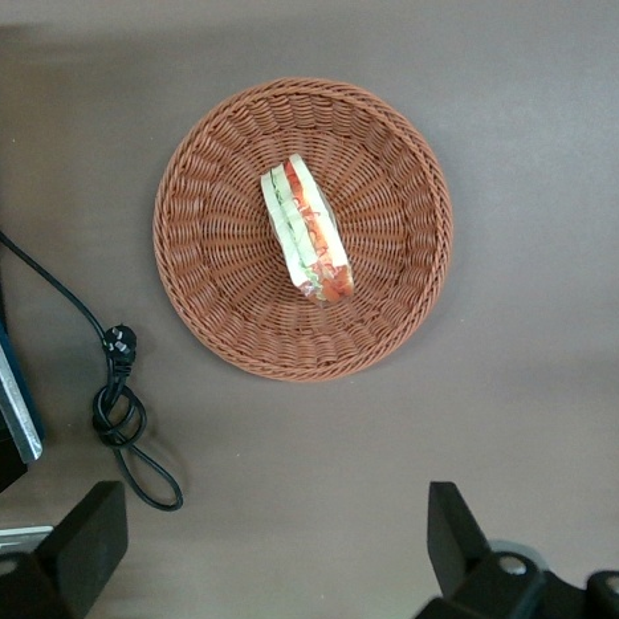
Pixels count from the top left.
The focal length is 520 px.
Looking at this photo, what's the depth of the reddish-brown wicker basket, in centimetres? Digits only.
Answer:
53.0
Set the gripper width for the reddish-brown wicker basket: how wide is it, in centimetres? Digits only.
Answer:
29.0
